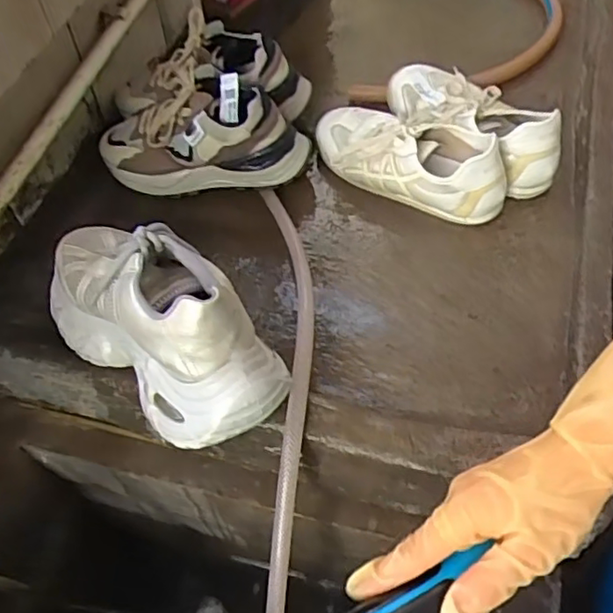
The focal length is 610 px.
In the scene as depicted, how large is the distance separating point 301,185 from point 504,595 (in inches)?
20.25

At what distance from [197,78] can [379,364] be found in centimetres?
37.1

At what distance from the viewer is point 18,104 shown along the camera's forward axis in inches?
25.50

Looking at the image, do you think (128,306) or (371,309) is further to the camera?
(371,309)

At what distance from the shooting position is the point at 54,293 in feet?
1.883

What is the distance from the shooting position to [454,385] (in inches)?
21.10

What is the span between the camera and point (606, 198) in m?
0.635

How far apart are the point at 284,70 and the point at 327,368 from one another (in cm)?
38.4

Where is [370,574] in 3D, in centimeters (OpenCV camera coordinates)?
(3.8, 15.9, 36.1)

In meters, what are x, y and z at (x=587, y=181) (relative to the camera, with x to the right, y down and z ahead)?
(0.308, -0.137, 0.667)

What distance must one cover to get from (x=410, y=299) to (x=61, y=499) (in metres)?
0.480

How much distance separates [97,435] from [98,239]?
209 mm

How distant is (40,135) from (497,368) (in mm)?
504

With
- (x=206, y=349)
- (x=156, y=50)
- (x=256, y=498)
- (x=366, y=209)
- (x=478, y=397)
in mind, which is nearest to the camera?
(x=206, y=349)

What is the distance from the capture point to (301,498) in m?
0.589

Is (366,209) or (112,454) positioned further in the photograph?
(366,209)

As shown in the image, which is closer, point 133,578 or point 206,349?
point 206,349

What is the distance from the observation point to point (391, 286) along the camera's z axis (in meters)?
0.622

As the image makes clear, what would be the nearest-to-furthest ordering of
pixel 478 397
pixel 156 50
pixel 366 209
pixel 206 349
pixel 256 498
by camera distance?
pixel 206 349, pixel 478 397, pixel 256 498, pixel 366 209, pixel 156 50

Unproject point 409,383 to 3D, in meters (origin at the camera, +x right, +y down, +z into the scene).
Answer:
(0.092, 0.068, 0.542)

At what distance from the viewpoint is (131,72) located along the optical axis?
32.59 inches

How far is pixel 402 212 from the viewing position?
692 mm

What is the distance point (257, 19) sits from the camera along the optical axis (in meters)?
1.010
